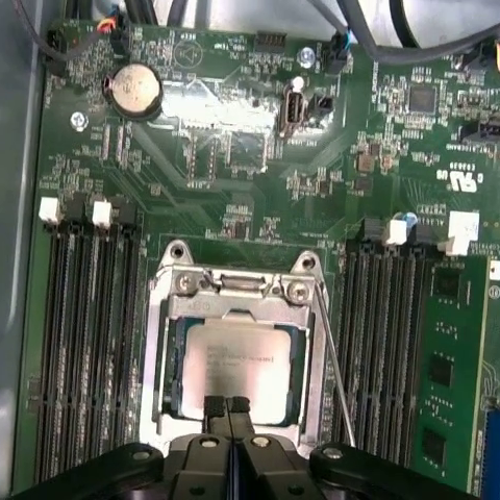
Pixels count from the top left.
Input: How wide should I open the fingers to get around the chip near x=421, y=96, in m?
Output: About 0.012 m.
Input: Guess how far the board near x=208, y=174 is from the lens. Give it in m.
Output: Looks like 0.176 m.
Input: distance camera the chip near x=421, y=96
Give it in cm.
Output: The depth is 17.7 cm.
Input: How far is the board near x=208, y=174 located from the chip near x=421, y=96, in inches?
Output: They're about 3.9 in apart.
